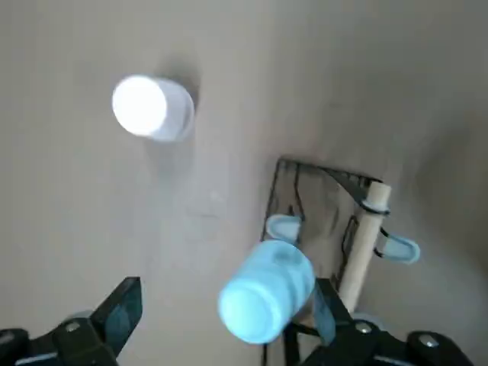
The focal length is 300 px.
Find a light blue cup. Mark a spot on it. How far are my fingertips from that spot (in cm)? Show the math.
Where the fingertips would meet: at (229, 283), depth: about 15.6 cm
Light blue cup: at (271, 285), depth: about 18.5 cm
Forward = object depth - fingertip depth = 18.5 - 15.6 = 2.9 cm
Right of the fingertips: about 2.5 cm
Down from the fingertips: about 1.1 cm
Straight-line distance = sqrt(forward^2 + right^2 + down^2) = sqrt(2.9^2 + 2.5^2 + 1.1^2) = 4.0 cm
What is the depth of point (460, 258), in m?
0.381
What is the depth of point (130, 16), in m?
0.354
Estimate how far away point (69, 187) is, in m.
0.399
